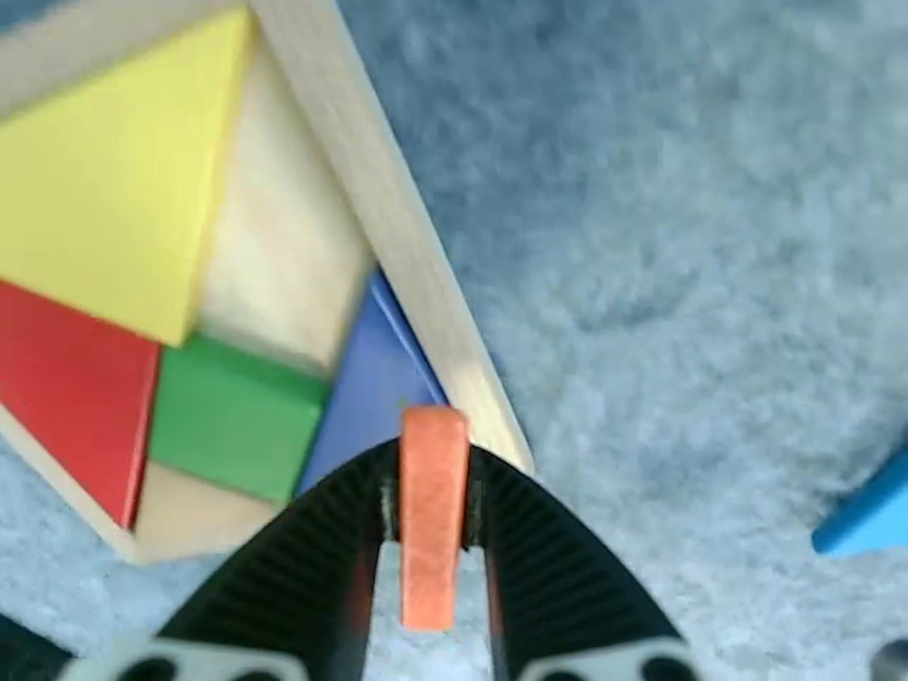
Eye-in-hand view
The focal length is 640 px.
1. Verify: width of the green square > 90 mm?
no
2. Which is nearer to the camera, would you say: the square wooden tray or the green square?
the square wooden tray
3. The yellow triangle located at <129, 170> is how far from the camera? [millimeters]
around 115 mm
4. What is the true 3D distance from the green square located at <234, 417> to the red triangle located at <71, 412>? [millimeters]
around 40 mm
